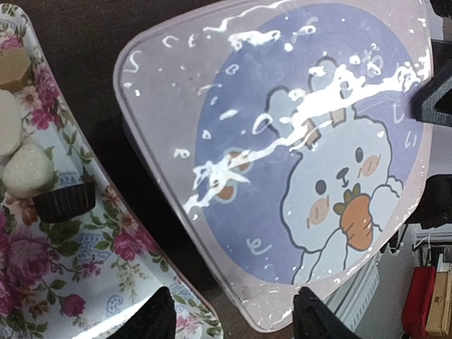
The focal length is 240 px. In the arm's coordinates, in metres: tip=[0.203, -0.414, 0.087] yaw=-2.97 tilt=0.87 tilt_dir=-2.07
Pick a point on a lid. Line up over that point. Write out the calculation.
Lid: pixel (265, 109)
Going straight down, the gripper lands at: (181, 276)
Gap right in the image ~ 0.002 m
Gap up in the image ~ 0.080 m
Image right, in the arm's axes = (cos(yaw), sin(yaw)) = (cos(-2.97), sin(-2.97)) = (-0.985, -0.171)
Image up, in the arm's axes = (-sin(yaw), cos(yaw)) = (0.171, -0.985)
Move = gap right * image right + gap up * image up = 0.002 * (-0.985, -0.171) + 0.080 * (0.171, -0.985) = (0.012, -0.079) m
Goal = tip + move = (0.203, -0.414) + (0.012, -0.079) = (0.215, -0.493) m
Distance to move = sqrt(0.012**2 + (-0.079)**2) = 0.080 m
Lined up before the move (within 0.02 m)? 0.080 >= 0.02, so no
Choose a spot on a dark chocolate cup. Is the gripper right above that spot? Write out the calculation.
Dark chocolate cup: pixel (57, 206)
Going straight down, the gripper lands at: (181, 276)
Gap right in the image ~ -0.075 m
Gap up in the image ~ 0.037 m
Image right, in the arm's axes = (cos(yaw), sin(yaw)) = (cos(-2.97), sin(-2.97)) = (-0.985, -0.171)
Image up, in the arm's axes = (-sin(yaw), cos(yaw)) = (0.171, -0.985)
Move = gap right * image right + gap up * image up = -0.075 * (-0.985, -0.171) + 0.037 * (0.171, -0.985) = (0.080, -0.024) m
Goal = tip + move = (0.203, -0.414) + (0.080, -0.024) = (0.283, -0.438) m
Distance to move = sqrt(0.080**2 + (-0.024)**2) = 0.084 m
Lined up (within 0.02 m)? 0.084 >= 0.02, so no
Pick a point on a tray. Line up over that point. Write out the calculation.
Tray: pixel (78, 275)
Going straight down, the gripper lands at: (181, 276)
Gap right in the image ~ -0.062 m
Gap up in the image ~ -0.002 m
Image right, in the arm's axes = (cos(yaw), sin(yaw)) = (cos(-2.97), sin(-2.97)) = (-0.985, -0.171)
Image up, in the arm's axes = (-sin(yaw), cos(yaw)) = (0.171, -0.985)
Move = gap right * image right + gap up * image up = -0.062 * (-0.985, -0.171) + (-0.002) * (0.171, -0.985) = (0.061, 0.013) m
Goal = tip + move = (0.203, -0.414) + (0.061, 0.013) = (0.264, -0.401) m
Distance to move = sqrt(0.061**2 + 0.013**2) = 0.062 m
Lined up before the move (within 0.02 m)? 0.062 >= 0.02, so no
